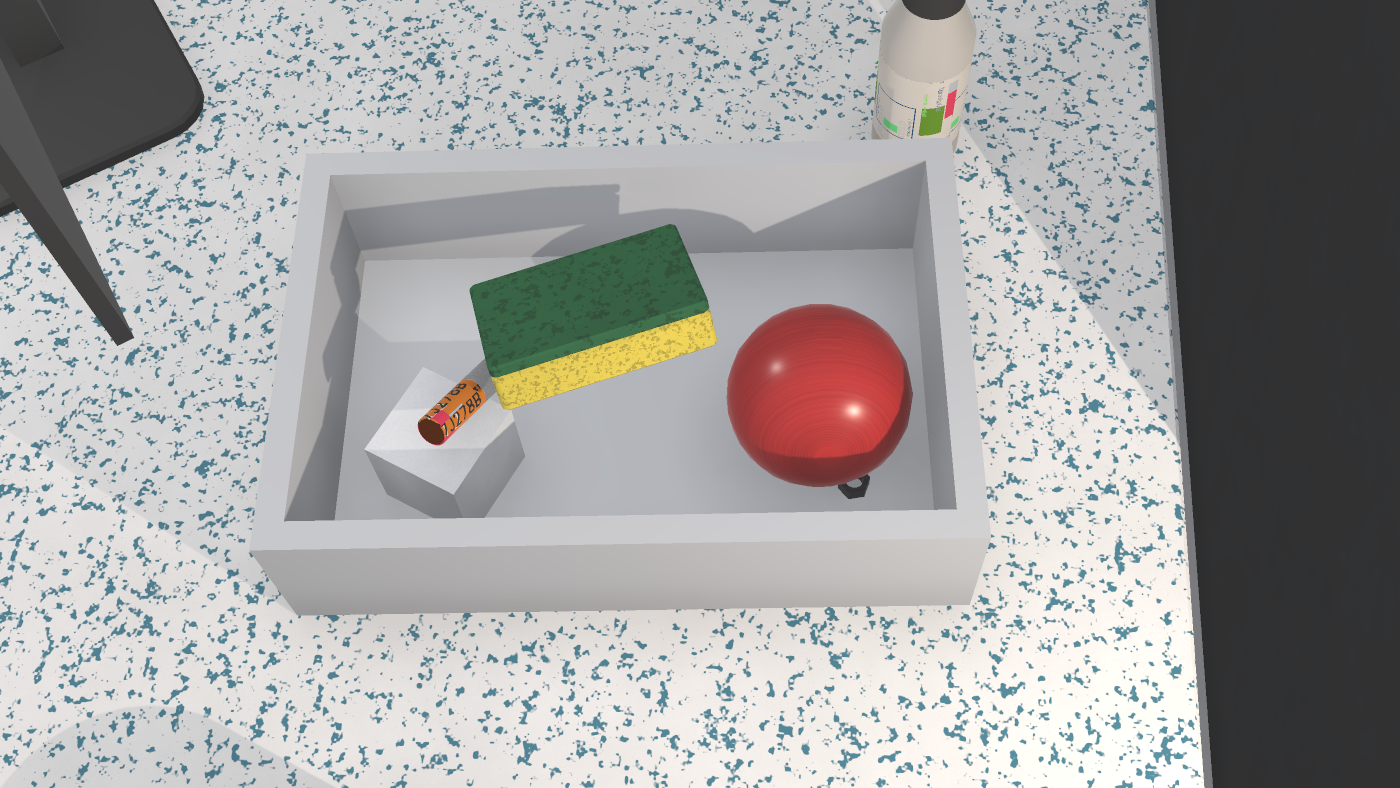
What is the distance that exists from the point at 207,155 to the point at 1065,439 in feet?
1.526

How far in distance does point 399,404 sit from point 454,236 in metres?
0.112

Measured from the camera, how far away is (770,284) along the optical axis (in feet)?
2.543

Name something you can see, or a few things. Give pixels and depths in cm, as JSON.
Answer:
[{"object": "sponge", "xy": [591, 316], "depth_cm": 66.7}]

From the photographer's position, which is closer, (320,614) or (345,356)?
(320,614)

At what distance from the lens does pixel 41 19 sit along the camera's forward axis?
0.833m

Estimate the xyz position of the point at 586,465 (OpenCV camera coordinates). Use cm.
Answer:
(-5.3, 3.3, 73.1)

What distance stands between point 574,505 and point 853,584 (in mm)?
136

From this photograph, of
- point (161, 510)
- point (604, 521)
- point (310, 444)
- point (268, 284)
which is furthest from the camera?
point (268, 284)

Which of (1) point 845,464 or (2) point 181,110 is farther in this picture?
(2) point 181,110

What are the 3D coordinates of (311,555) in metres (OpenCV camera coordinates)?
(-0.159, 0.066, 0.643)

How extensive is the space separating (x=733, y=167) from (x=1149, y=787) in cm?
32.6

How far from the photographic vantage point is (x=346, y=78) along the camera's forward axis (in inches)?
33.51

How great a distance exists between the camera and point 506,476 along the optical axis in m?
0.724

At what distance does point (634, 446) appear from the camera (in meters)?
0.735

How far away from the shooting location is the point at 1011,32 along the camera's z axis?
33.46 inches

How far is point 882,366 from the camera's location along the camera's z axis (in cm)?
66.7

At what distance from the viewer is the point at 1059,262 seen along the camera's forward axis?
779 mm
